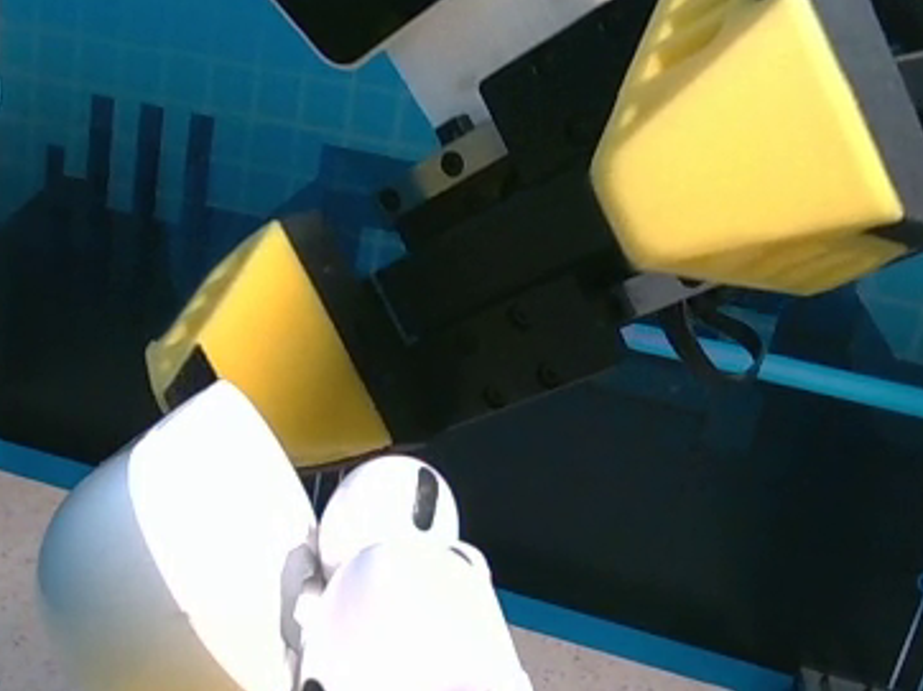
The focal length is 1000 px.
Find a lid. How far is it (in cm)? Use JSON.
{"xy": [172, 552], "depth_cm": 6.8}
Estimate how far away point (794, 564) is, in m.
0.695
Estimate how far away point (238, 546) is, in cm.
7.3
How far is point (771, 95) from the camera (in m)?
0.125
